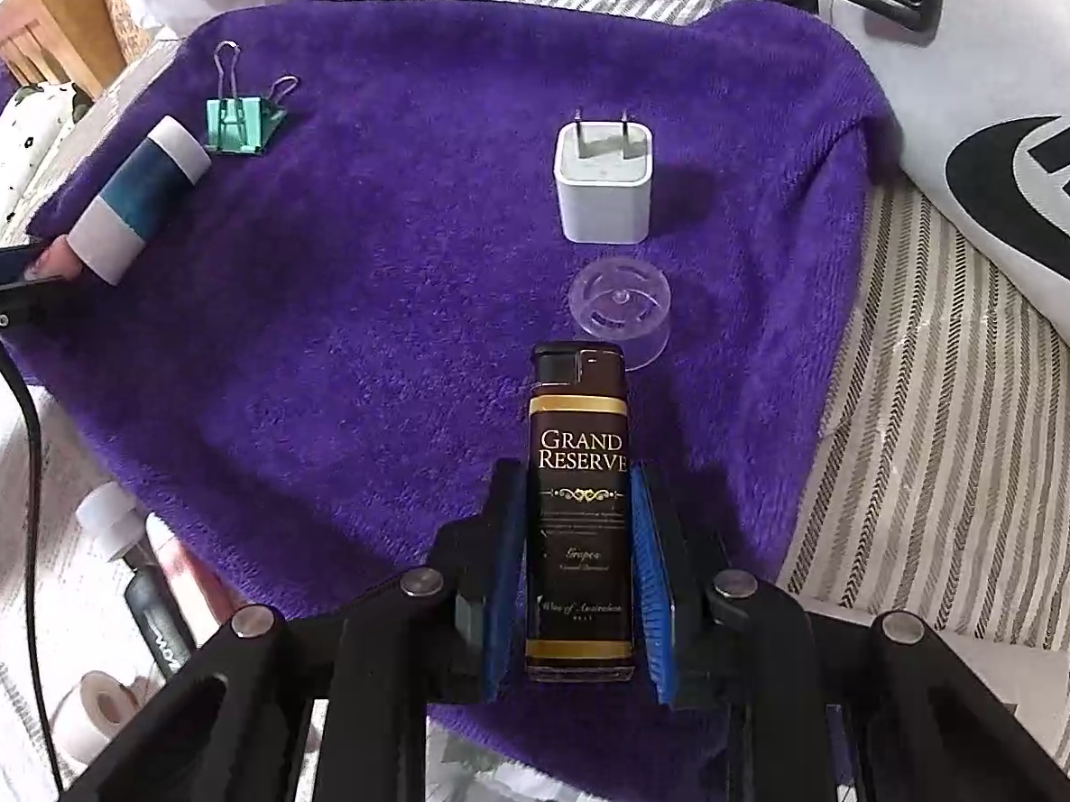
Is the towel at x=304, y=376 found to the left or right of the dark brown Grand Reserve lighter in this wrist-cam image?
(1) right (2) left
(2) left

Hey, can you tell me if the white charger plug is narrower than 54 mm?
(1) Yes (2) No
(1) Yes

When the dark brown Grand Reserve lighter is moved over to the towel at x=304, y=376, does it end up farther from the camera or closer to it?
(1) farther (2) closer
(1) farther

